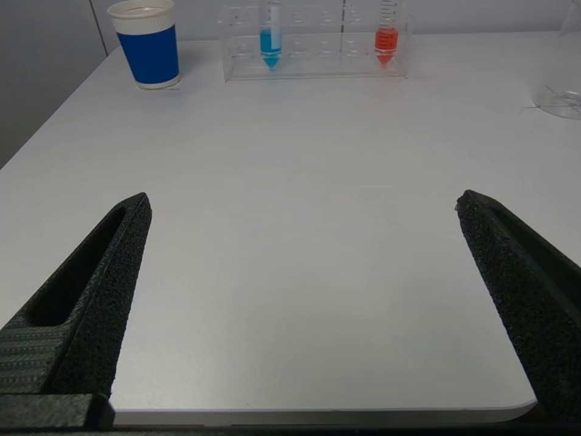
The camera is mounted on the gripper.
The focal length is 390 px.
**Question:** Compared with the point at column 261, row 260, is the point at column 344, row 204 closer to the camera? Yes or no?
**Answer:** no

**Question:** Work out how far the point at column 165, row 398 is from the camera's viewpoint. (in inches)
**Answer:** 8.2 in

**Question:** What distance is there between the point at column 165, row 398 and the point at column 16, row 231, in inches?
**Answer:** 7.9 in

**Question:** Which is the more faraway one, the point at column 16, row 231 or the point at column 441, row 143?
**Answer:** the point at column 441, row 143

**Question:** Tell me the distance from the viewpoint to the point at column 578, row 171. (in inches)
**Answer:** 14.0 in

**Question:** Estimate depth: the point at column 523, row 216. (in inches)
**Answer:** 12.3 in

